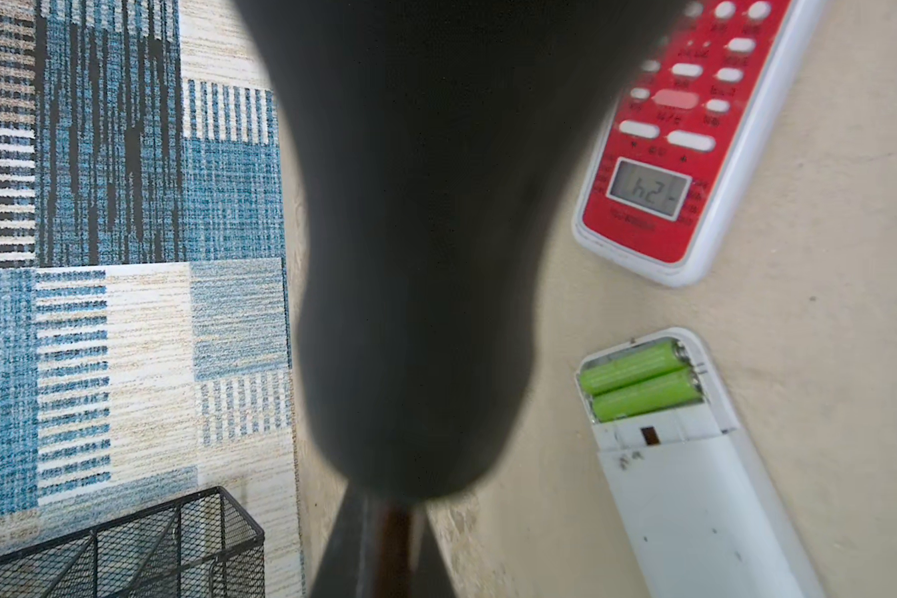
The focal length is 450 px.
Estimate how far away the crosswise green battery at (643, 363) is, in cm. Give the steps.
True size ≈ 4.3 cm
Opposite edges: (580, 384), (679, 352)
Size in the image = sqrt((679 - 580)^2 + (384 - 352)^2) = 104 px
Depth = focal length * true size / size in the image = 450 * 4.3 / 104 = 18.6 cm
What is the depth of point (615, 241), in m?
0.182
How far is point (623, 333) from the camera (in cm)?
19.7
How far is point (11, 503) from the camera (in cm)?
42.2
